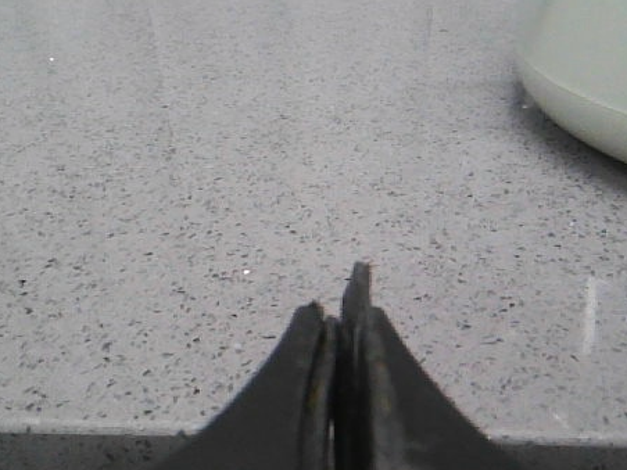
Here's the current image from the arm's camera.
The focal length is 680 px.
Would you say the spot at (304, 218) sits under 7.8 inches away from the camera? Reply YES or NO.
NO.
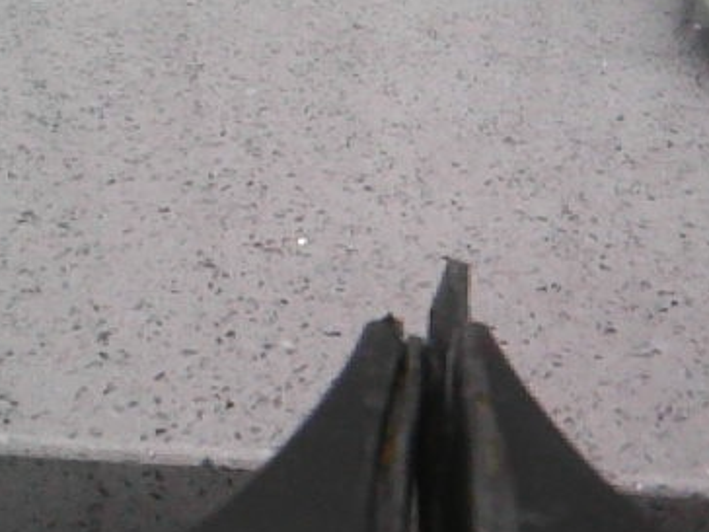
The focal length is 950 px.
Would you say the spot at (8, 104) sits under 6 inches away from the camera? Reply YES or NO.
NO.
